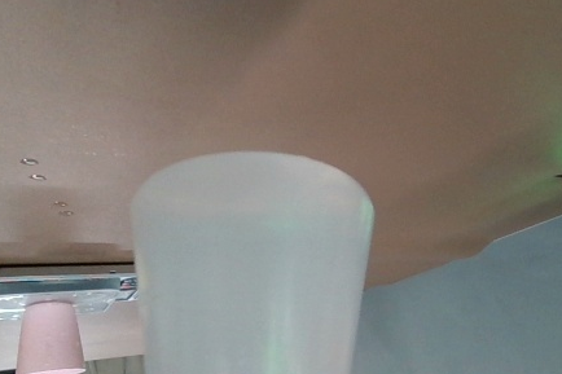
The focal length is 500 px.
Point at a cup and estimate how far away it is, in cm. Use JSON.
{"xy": [51, 339], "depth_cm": 57.5}
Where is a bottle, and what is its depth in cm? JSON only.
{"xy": [251, 351], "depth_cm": 10.8}
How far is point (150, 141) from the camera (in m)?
0.350
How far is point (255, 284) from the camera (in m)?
0.106
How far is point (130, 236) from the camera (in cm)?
54.1
